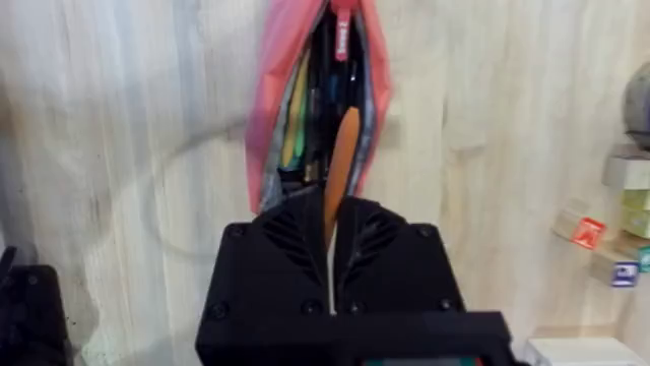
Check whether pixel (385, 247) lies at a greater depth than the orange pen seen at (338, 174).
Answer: no
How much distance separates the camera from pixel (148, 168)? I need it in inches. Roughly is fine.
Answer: ~14 in
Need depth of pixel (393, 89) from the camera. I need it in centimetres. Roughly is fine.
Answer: ~36 cm
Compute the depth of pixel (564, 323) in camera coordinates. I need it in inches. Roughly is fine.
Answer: ~17 in
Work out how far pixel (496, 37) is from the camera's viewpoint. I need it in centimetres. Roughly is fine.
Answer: ~36 cm
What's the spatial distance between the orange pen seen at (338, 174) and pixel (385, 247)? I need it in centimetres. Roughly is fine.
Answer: ~5 cm
